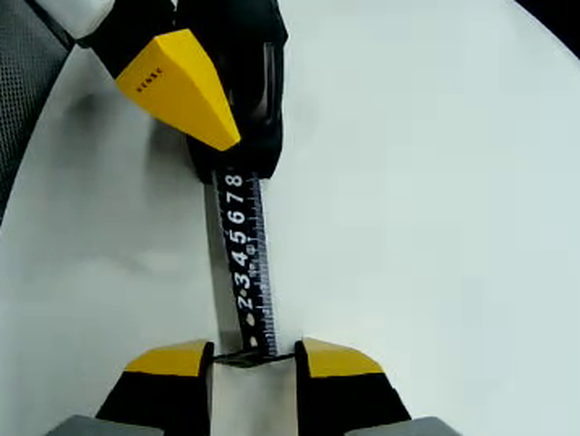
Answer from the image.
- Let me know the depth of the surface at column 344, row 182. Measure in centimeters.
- 17.1 cm
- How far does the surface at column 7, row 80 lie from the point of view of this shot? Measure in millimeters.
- 166 mm
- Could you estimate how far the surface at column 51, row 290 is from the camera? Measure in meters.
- 0.129 m
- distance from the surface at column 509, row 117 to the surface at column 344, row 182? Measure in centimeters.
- 15.5 cm
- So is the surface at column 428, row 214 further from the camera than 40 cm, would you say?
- No
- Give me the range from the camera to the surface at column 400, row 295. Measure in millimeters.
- 145 mm
